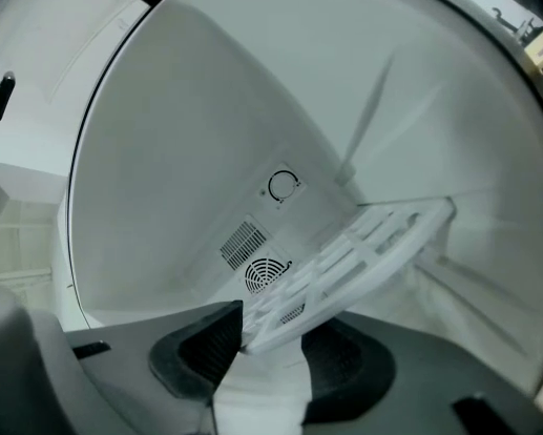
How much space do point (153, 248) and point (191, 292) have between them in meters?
0.176

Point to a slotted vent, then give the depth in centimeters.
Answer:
(244, 243), 25.6 centimeters

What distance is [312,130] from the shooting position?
4.17 inches

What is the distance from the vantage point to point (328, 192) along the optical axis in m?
0.214

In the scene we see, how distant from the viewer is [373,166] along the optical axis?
0.268 ft

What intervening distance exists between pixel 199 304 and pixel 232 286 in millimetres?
105

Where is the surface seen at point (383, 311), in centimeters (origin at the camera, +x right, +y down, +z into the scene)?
(18.3, 14.9, 20.0)

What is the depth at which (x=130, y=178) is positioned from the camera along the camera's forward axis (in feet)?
0.314

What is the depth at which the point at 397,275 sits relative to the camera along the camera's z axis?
0.192 m

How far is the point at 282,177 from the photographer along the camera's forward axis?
23.0cm

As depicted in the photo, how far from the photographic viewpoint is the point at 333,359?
0.192 ft

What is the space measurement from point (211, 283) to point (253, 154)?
9.69 inches

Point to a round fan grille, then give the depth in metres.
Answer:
(268, 273), 0.242 metres

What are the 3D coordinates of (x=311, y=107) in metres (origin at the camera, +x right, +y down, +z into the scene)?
(0.022, -0.062, 0.079)

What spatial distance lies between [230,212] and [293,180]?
112 millimetres

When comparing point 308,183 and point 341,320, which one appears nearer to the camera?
point 341,320

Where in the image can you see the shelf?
[362,245]

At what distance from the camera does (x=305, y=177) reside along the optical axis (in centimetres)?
22.0

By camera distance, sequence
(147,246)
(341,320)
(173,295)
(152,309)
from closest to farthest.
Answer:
(341,320), (147,246), (152,309), (173,295)

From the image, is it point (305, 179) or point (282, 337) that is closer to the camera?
point (282, 337)
